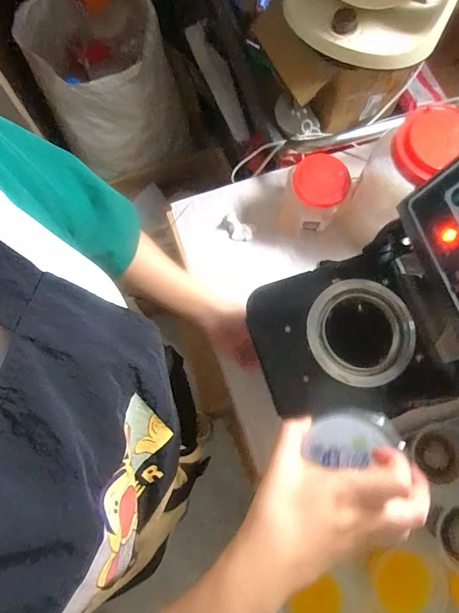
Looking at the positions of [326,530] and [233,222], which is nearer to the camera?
[326,530]

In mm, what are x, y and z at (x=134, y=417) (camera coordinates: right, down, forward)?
(-80, 94, 346)

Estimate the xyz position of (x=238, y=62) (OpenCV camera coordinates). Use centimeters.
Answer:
(2.0, -54.2, 87.6)

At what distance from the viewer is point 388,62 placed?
0.568 meters

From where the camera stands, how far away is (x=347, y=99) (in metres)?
0.705

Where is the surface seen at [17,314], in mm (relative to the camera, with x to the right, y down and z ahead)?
(-129, 5, 249)

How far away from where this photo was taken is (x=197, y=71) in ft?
3.540

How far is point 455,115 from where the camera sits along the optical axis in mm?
526

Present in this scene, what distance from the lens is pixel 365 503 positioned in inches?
11.20

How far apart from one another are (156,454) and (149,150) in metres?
0.879

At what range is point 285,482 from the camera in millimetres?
302

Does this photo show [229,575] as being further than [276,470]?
No

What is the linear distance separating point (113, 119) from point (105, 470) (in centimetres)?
85.6

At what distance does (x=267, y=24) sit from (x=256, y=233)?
1.366 ft

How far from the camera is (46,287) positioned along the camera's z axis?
26.5cm

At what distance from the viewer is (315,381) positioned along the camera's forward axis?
485 millimetres

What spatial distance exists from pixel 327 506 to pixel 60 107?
97.0 cm

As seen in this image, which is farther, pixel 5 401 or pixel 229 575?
pixel 229 575

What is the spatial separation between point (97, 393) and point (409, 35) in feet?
2.070

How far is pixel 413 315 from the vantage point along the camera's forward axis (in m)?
0.474

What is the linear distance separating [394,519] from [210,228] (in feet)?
1.776

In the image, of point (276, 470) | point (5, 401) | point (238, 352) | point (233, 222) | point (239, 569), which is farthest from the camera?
point (233, 222)

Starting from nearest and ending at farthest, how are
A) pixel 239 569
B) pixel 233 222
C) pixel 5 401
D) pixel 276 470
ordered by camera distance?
pixel 5 401
pixel 239 569
pixel 276 470
pixel 233 222
